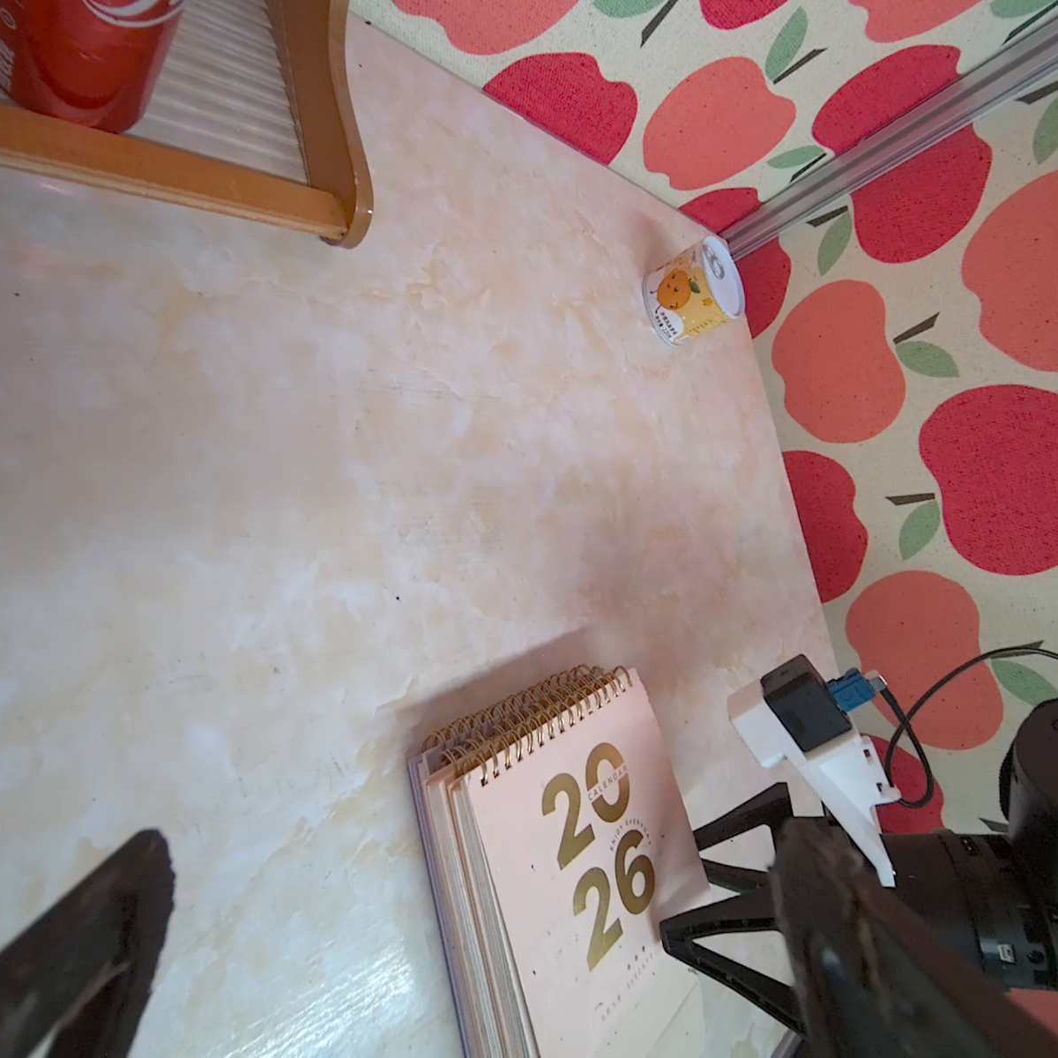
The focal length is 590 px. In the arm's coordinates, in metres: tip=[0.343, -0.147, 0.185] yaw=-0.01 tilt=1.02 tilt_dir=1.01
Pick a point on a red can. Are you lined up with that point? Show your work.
Red can: pixel (77, 56)
Spot straight below the gripper: (165, 793)
Gap right in the image ≈ -0.079 m
Gap up in the image ≈ 0.232 m
Image right, in the arm's axes = (cos(yaw), sin(yaw)) = (cos(-0.01), sin(-0.01)) = (1.000, -0.010)
Image up, in the arm's axes = (-sin(yaw), cos(yaw)) = (0.010, 1.000)
Move = gap right · image right + gap up · image up = -0.079 · (1.000, -0.010) + 0.232 · (0.010, 1.000) = (-0.077, 0.233) m
Goal = tip + move = (0.343, -0.147) + (-0.077, 0.233) = (0.266, 0.086) m
Distance to move = √((-0.077)² + 0.233²) = 0.245 m
Lined up (within 0.02 m)? 0.245 ≥ 0.02, so no
